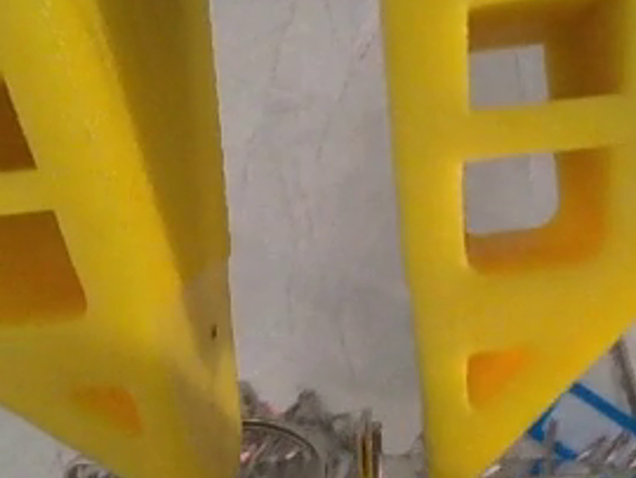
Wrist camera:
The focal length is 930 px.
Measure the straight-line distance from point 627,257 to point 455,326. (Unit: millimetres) 14
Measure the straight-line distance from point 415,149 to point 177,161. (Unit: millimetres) 31
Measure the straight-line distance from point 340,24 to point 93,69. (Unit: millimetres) 260
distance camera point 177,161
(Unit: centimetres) 8.7
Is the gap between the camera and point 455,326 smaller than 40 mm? No
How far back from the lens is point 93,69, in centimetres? 6.7
